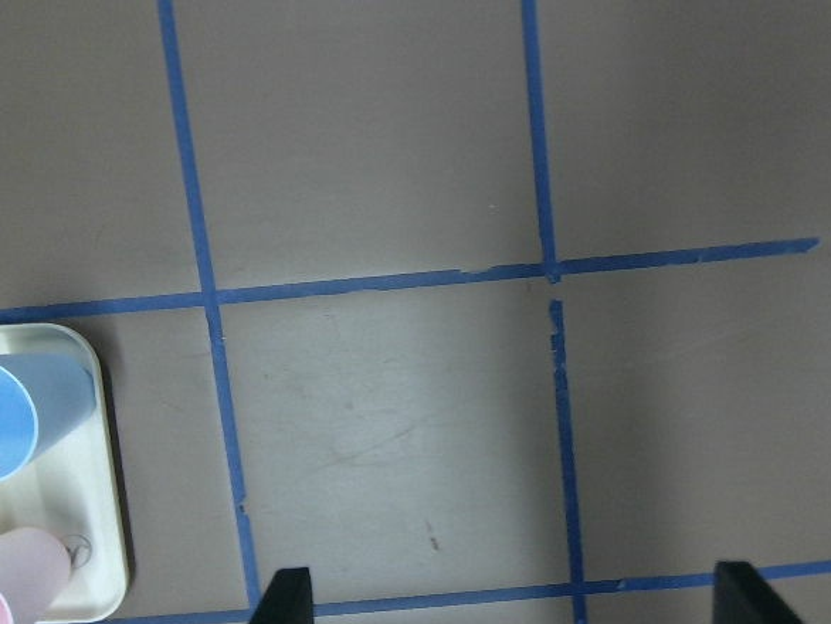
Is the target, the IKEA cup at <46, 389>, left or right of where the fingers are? left
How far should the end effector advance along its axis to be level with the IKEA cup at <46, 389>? 9.7 inches
